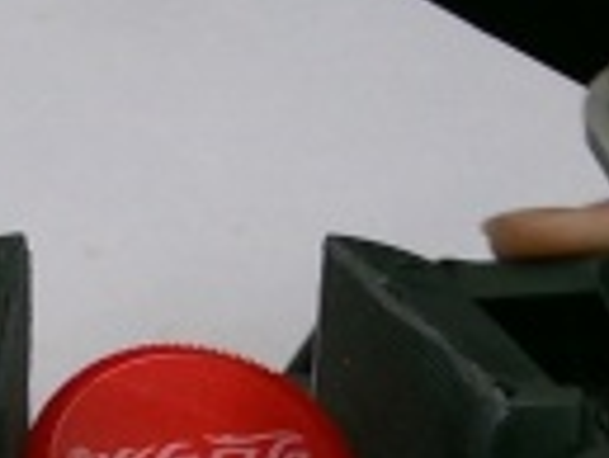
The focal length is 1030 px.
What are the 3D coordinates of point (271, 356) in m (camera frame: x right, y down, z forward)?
(-0.012, 0.043, 0.352)

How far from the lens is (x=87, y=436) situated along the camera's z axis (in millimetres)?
91

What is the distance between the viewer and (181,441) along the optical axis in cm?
9.3

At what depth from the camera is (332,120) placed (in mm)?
443

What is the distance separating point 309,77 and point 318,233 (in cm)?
9.1

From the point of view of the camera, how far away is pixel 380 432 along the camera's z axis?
10.0 cm

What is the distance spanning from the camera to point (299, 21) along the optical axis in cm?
48.5

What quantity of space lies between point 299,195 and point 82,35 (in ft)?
0.391

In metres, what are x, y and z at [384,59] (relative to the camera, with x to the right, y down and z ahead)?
(0.033, -0.075, 0.482)

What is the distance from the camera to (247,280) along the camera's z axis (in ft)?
1.217

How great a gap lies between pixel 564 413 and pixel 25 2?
400 millimetres

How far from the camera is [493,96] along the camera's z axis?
0.485m

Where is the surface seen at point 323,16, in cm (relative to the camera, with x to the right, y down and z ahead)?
(0.6, -9.7, 49.2)

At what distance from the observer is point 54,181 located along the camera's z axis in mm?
375

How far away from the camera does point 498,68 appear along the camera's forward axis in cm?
50.1
